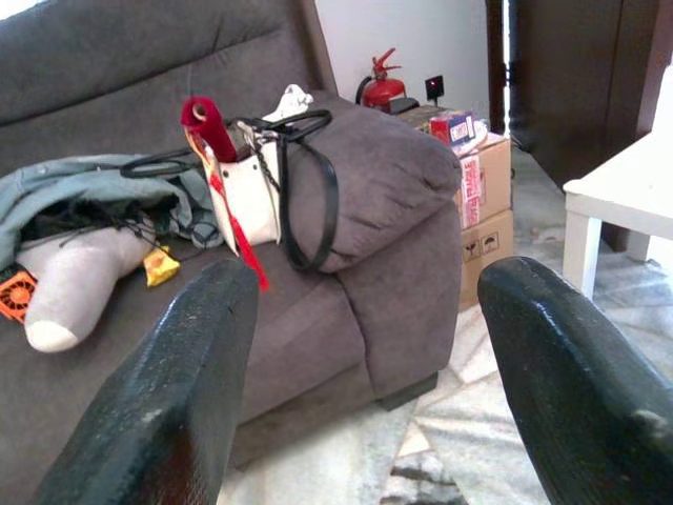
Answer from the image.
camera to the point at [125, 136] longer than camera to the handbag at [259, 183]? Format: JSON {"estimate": true}
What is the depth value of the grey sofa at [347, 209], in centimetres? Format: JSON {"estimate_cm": 65.1}
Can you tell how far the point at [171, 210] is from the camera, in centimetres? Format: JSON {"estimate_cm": 84.0}
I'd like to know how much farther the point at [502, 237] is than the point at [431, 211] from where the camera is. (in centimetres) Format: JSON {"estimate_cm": 40.4}
